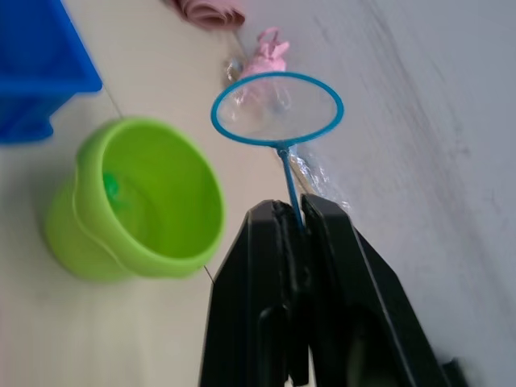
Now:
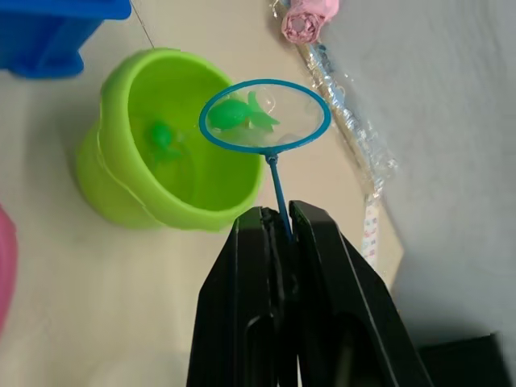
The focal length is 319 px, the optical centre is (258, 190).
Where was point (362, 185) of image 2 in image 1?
hidden
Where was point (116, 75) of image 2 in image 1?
moved
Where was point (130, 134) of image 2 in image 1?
moved
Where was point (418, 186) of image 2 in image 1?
hidden
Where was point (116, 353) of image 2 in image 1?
out of view
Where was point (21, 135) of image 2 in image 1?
out of view
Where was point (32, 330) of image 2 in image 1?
out of view
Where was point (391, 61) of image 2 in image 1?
hidden
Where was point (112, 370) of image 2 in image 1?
out of view
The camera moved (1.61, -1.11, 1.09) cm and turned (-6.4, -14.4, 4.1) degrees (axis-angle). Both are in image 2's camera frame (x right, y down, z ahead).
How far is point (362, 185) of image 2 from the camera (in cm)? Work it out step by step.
Same point in image 1: hidden, so can't triangulate
Depth by eye: about 60.6 cm
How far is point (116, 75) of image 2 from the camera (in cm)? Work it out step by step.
Same point in image 1: it moved, so can't triangulate
Depth by eye: about 17.8 cm
